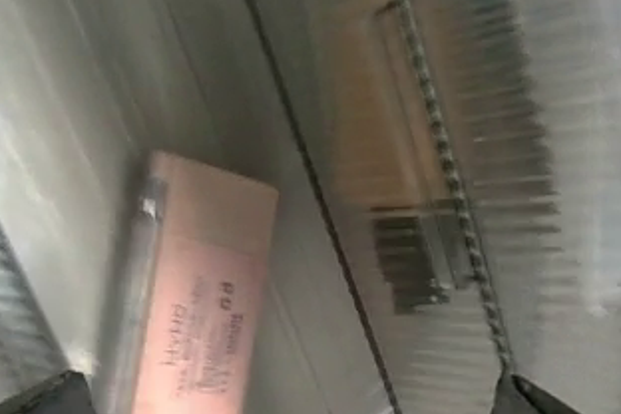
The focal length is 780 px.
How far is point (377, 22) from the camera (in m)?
0.178
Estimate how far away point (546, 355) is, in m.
0.194
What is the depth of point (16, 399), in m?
0.124
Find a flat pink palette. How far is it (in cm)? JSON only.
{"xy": [194, 339], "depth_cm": 25.2}
